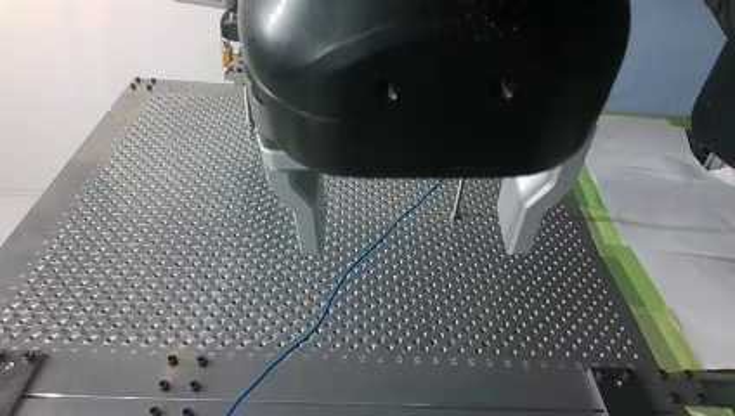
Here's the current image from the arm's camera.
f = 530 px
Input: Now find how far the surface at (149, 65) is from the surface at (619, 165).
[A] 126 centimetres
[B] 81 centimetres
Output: A
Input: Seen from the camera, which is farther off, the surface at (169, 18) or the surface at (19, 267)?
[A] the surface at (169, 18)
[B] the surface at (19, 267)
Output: A
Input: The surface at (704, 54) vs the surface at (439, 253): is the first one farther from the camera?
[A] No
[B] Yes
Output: B
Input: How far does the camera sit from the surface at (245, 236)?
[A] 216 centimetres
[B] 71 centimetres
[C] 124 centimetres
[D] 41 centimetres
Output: B
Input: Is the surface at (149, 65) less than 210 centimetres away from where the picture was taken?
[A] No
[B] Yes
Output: B
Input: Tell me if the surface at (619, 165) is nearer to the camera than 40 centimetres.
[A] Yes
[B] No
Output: B
